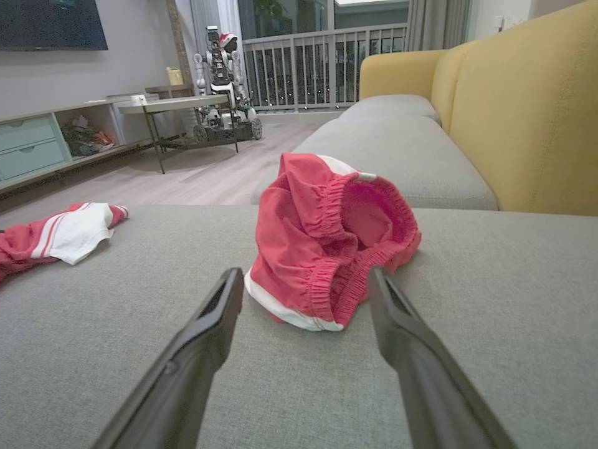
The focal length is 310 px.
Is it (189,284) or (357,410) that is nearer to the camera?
(357,410)

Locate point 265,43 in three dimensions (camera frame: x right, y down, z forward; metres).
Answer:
(-0.396, -2.159, 3.680)

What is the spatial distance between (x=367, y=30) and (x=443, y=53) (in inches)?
51.70

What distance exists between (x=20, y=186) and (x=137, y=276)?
97.79 inches

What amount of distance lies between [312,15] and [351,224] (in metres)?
4.003

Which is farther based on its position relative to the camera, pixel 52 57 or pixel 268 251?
pixel 52 57

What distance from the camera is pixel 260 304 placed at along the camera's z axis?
291mm

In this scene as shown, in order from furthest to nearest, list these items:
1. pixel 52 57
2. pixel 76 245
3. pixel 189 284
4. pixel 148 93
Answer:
1. pixel 148 93
2. pixel 52 57
3. pixel 76 245
4. pixel 189 284

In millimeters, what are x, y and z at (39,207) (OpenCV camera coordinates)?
(-1522, -100, 1786)

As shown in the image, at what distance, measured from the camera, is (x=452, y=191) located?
63.3 cm

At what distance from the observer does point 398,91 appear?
2.501m

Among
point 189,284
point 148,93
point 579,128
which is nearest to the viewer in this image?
point 189,284

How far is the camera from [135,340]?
0.894 ft

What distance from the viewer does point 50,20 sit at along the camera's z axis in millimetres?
2047

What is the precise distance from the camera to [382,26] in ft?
10.562

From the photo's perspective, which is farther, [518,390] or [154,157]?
[154,157]

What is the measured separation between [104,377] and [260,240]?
16.5 centimetres

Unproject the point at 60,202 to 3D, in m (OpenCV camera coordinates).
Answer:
(-1.414, -0.127, 1.817)

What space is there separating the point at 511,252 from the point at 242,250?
11.94 inches

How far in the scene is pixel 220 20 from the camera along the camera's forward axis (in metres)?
3.555

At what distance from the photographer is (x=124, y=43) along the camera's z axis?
269.7 cm

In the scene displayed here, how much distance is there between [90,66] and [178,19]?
116.5 centimetres

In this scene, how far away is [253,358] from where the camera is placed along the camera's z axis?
24.2 cm
